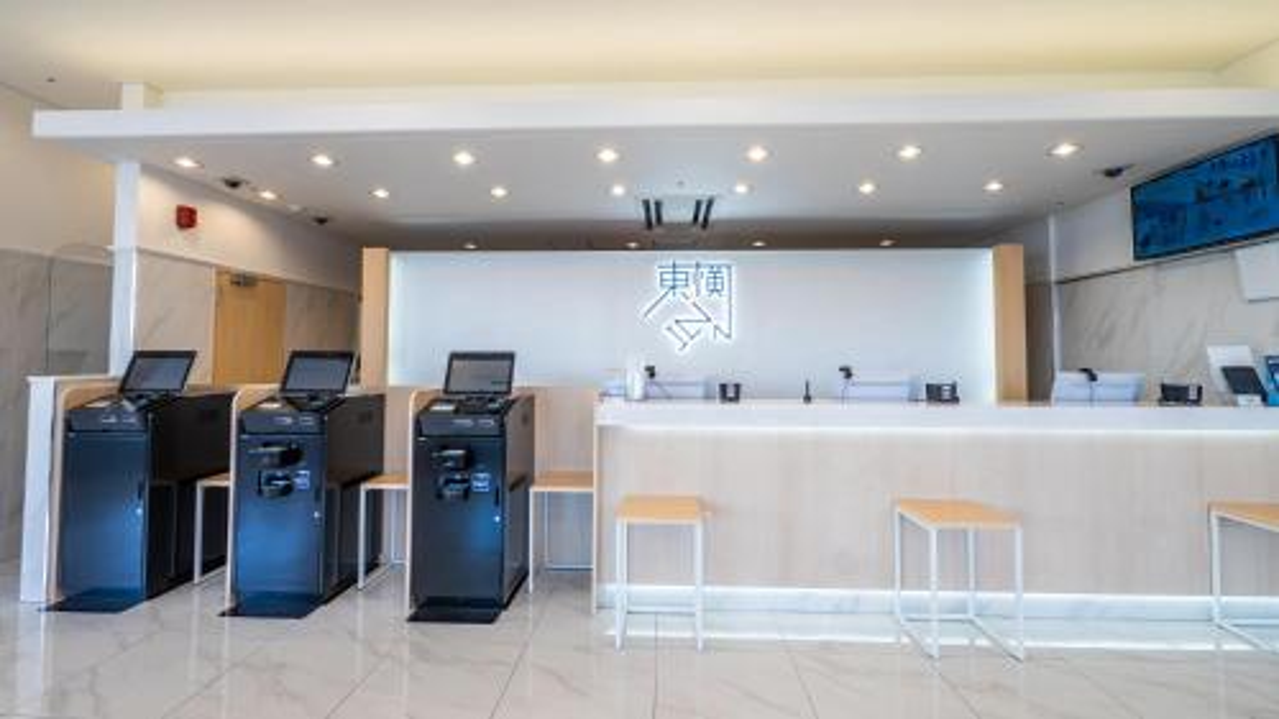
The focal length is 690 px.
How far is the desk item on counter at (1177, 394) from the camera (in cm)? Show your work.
Edge pixels: (1159, 393), (1203, 394)
Real size ≈ 26.1 cm
Apparent size = sqrt((1203 - 1159)^2 + (394 - 393)^2) = 44 px
Depth = focal length * real size / apparent size = 690 * 26.1 / 44 = 409.3 cm
